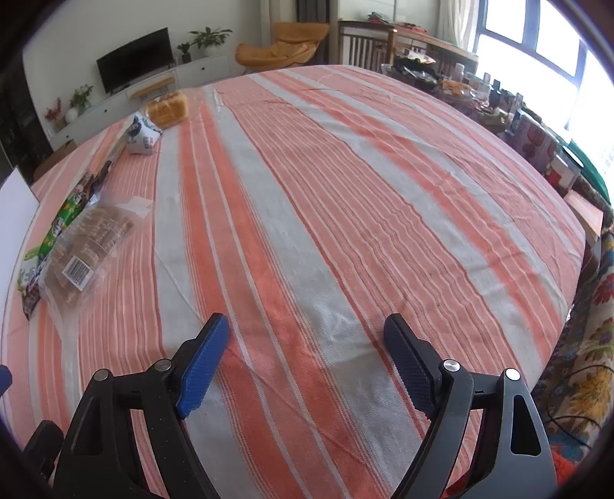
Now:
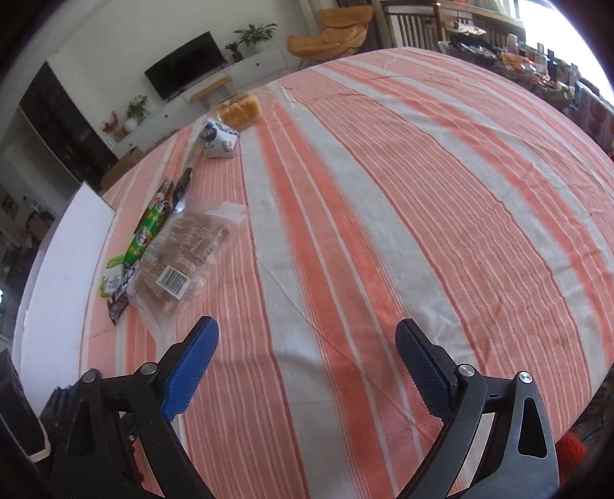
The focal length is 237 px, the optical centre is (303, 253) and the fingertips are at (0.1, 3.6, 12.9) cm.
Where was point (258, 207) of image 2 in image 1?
[164, 203]
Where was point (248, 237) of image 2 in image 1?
[150, 231]
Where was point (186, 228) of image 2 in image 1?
[95, 219]
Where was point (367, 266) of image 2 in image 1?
[259, 262]
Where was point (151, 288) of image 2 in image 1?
[58, 279]
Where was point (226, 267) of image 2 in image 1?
[126, 260]
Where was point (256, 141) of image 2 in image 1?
[176, 140]
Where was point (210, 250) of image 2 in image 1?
[113, 242]
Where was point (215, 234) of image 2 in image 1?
[120, 226]
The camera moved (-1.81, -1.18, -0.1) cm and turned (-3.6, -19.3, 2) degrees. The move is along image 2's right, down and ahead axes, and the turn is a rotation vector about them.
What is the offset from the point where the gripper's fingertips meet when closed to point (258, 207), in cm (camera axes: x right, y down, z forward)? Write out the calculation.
In image 1: (164, 203)
Lens distortion: too large to triangulate
Estimated depth ≈ 20.9 cm
Right of the camera ≈ -4.1 cm
Down from the camera ≈ -4.2 cm
From the fingertips = (right, down, depth) - fingertips = (-4.1, -4.2, 20.9) - (0.1, 3.6, 12.9) = (-4.2, -7.8, 8.0) cm
Between the fingers? no
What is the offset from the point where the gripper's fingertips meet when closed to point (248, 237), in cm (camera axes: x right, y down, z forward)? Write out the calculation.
In image 1: (150, 231)
Lens distortion: large, but it has little effect on this depth
Corrected for the turn = (150, 231) rotated by (3.6, 19.3, -2) degrees = (245, 223)
Parallax in y = 223 - 237 = -14 px
Pixels from centre = 223 - 253 = -30 px
Depth = (focal length * move down - pixels from centre * move ahead) / parallax = (237 * (-1.18) - (-30) * (-0.1)) / (-14) = (-279.66 - 3) / (-14) = -282.66 / (-14) = 20.2 cm
Right of the camera = (x - centre x) * depth / focal length = (248 - 303) * 20.2 / 237 = -4.7 cm
Down from the camera = (y - centre y) * depth / focal length = (237 - 253) * 20.2 / 237 = -1.4 cm
From the fingertips = (right, down, depth) - fingertips = (-4.7, -1.4, 20.2) - (0.1, 3.6, 12.9) = (-4.8, -5.0, 7.3) cm
Between the fingers? no
